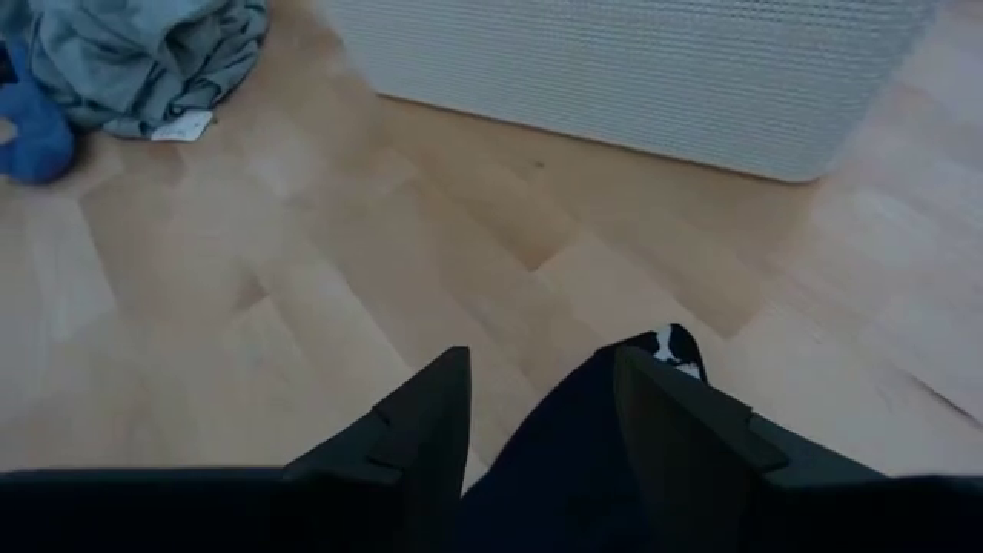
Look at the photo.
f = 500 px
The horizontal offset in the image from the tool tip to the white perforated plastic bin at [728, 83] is 103 mm right.
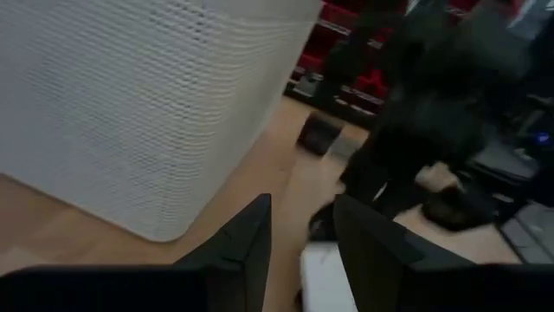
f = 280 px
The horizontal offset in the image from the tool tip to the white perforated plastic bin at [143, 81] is 92 mm left.
